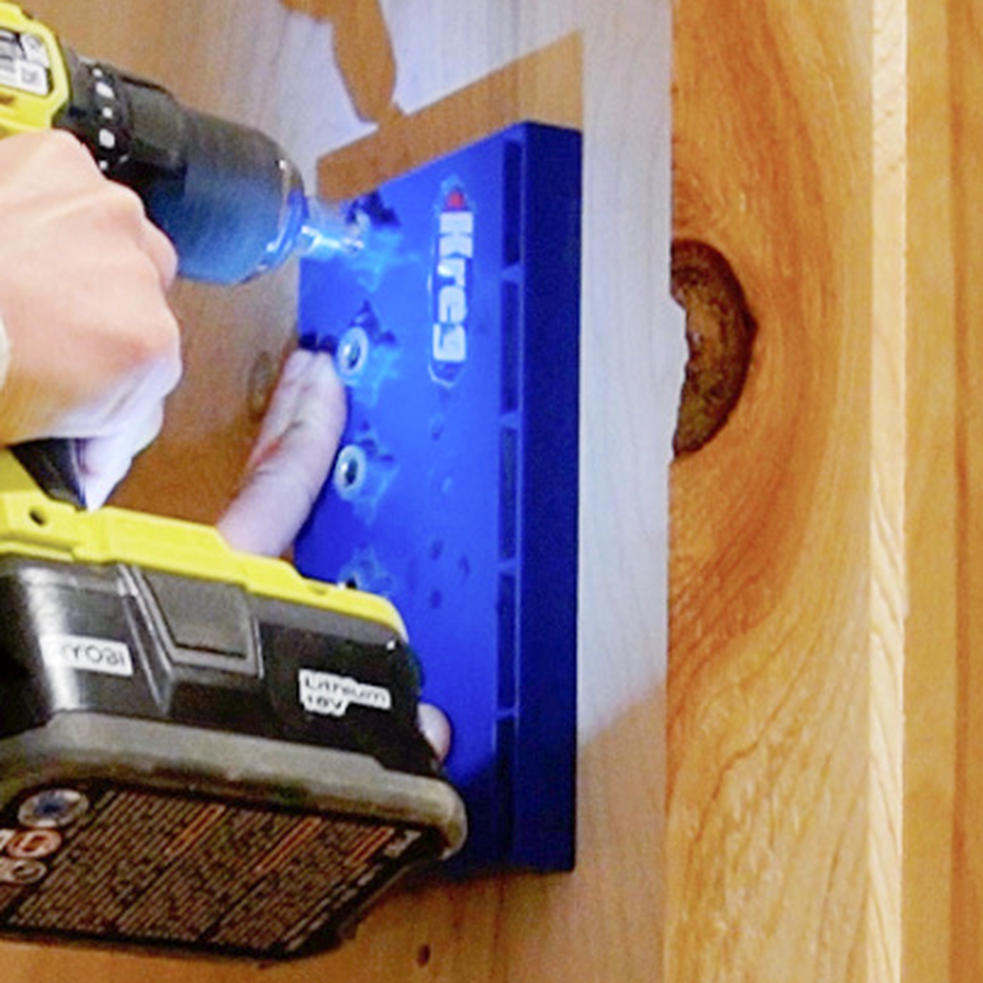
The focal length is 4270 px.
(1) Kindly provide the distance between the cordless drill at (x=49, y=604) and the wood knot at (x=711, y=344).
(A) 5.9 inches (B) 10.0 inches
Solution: (A) 5.9 inches
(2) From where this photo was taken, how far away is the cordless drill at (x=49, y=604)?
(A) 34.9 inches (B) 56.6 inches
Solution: (A) 34.9 inches
